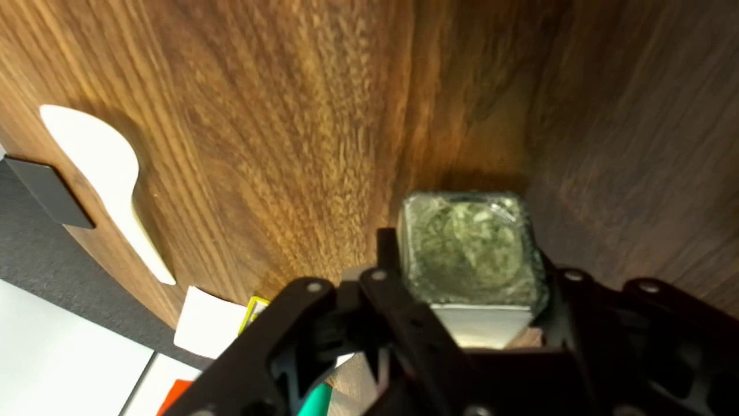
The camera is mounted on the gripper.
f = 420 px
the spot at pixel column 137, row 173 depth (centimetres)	18.9
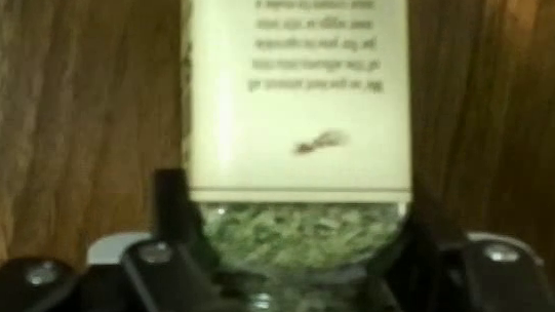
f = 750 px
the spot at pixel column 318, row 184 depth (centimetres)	14.1
